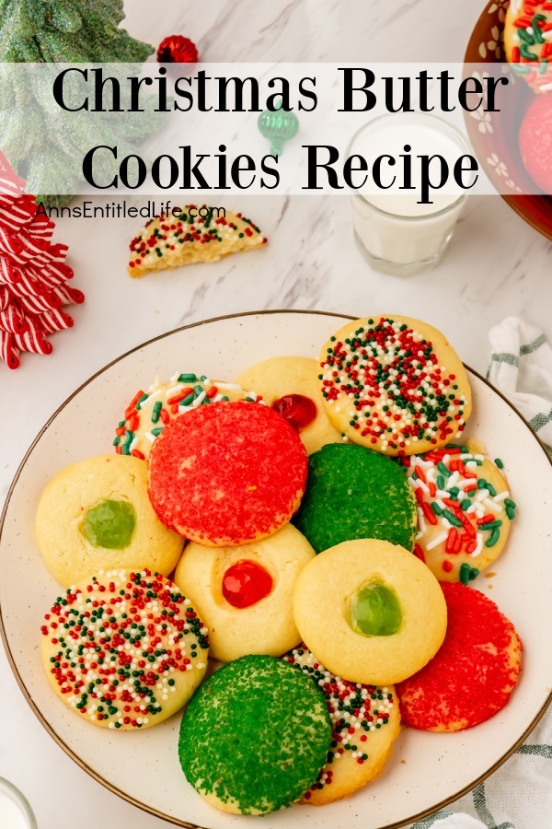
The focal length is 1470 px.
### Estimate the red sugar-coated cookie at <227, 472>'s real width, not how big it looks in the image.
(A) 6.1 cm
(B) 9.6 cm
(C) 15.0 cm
(A) 6.1 cm

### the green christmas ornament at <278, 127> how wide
1.9 cm

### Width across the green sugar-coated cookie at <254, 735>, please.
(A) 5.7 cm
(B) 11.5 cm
(A) 5.7 cm

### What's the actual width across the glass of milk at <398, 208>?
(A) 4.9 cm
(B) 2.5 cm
(A) 4.9 cm

